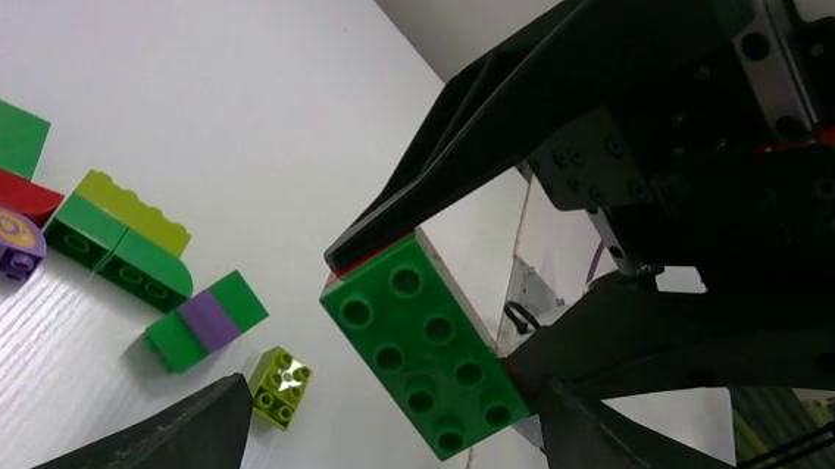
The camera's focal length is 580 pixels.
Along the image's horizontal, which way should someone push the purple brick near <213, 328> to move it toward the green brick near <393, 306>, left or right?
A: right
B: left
A

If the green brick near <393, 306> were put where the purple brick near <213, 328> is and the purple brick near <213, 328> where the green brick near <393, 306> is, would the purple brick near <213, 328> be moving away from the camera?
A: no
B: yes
A

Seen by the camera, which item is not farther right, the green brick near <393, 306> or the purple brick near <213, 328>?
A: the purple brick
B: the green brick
A

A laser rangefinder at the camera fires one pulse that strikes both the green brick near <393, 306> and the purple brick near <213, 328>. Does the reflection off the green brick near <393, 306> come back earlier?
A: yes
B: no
A

